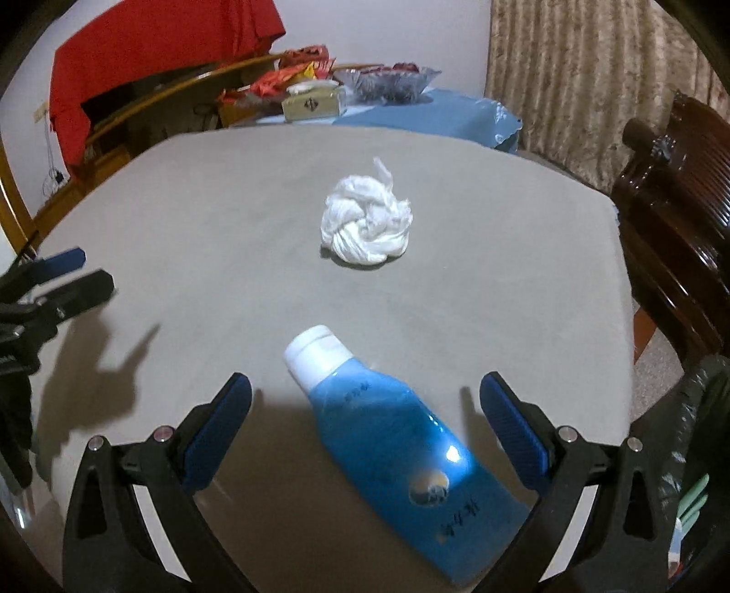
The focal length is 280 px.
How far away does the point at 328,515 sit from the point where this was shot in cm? 9.4 centimeters.
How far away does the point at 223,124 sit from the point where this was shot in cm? 96.8 centimeters.
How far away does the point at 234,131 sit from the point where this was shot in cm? 50.6 centimeters.
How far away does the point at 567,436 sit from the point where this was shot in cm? 6.0 centimeters.
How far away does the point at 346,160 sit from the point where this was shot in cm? 30.6 centimeters.
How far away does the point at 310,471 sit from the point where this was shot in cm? 10.8 centimeters.
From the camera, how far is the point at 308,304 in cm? 16.9 centimeters.
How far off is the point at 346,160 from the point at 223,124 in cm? 110.8 centimeters.
